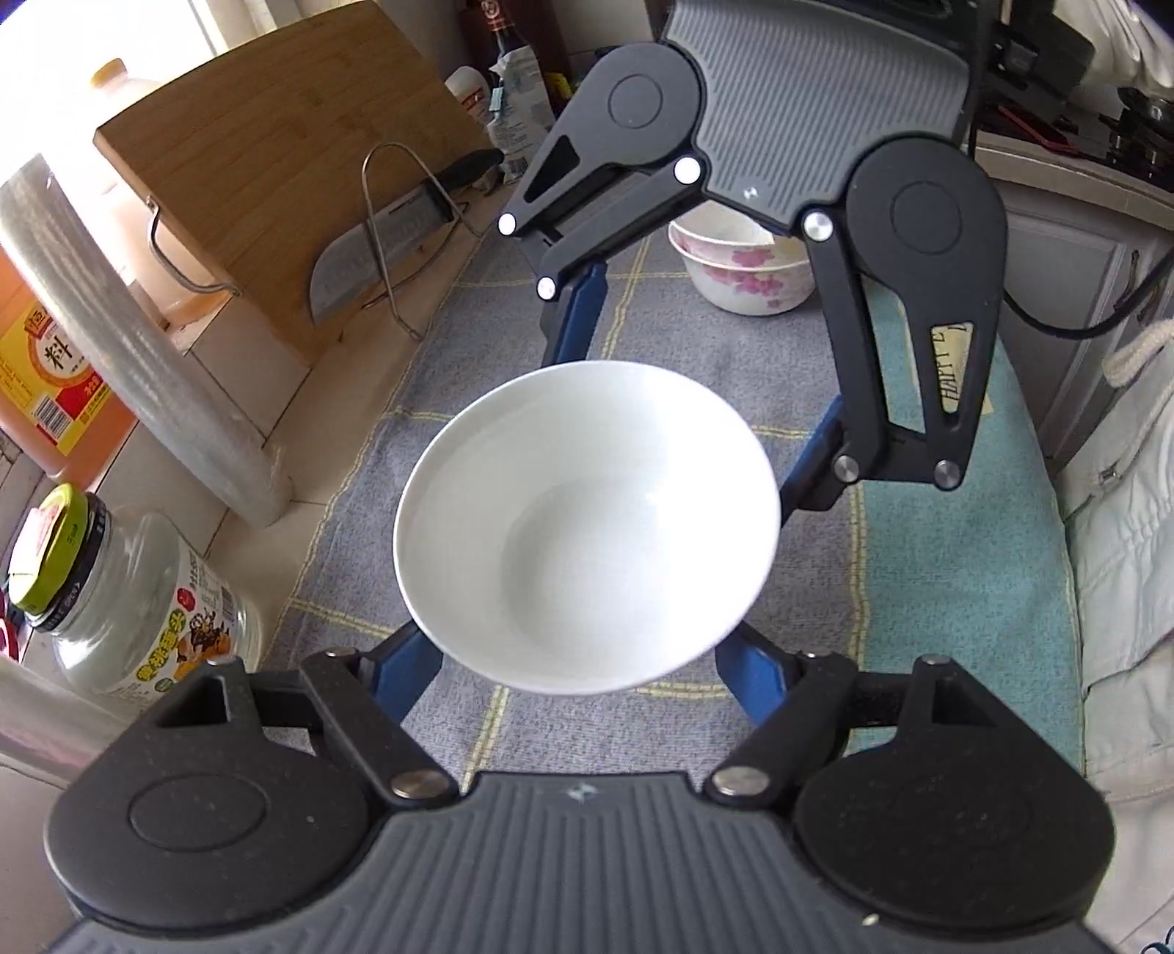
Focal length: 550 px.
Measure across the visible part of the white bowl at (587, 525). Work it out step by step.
Real span ≈ 10.5 cm
Edges: (394, 566), (777, 490)
Apparent span = sqrt((777 - 394)^2 + (566 - 490)^2) = 390 px
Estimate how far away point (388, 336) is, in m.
0.432
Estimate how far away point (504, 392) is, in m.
0.177
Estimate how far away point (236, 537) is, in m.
0.345
